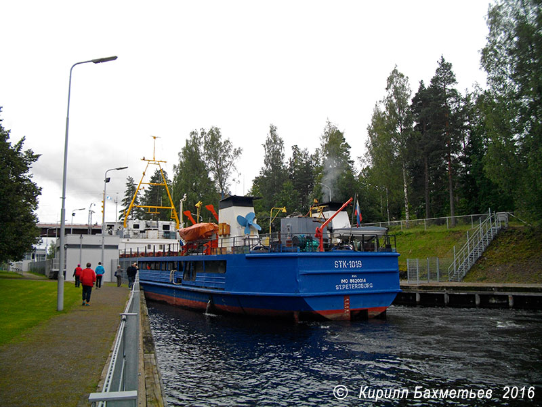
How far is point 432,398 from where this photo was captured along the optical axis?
29.0 feet

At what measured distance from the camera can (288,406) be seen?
8.56 m

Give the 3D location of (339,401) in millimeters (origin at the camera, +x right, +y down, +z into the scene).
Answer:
(1397, 4024, 8805)

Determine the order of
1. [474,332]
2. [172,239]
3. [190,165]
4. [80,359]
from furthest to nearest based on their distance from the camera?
[190,165], [172,239], [474,332], [80,359]

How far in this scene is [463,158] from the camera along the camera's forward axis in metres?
45.4

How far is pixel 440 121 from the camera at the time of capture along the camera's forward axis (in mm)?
43031

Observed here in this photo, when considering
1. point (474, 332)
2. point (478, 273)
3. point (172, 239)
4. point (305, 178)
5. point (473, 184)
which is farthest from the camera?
point (305, 178)

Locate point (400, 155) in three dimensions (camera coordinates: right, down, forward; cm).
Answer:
(1333, -493, 4478)

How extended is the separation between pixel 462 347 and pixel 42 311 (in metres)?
13.8

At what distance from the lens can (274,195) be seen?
60031 mm

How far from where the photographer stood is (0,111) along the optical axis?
2611 centimetres

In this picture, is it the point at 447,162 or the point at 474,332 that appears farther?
the point at 447,162

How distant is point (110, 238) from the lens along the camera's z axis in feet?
113

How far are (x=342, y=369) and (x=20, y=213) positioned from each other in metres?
25.3

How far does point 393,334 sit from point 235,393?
7427mm

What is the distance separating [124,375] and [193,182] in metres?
51.1

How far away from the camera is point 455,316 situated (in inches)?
748

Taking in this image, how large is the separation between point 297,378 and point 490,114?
27.2 metres

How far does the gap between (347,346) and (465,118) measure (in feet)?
133

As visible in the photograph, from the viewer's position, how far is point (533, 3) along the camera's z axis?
87.2 feet

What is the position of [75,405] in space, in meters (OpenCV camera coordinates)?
(-2.67, 2.76, 5.92)

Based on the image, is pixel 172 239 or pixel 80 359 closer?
pixel 80 359

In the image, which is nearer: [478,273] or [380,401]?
[380,401]
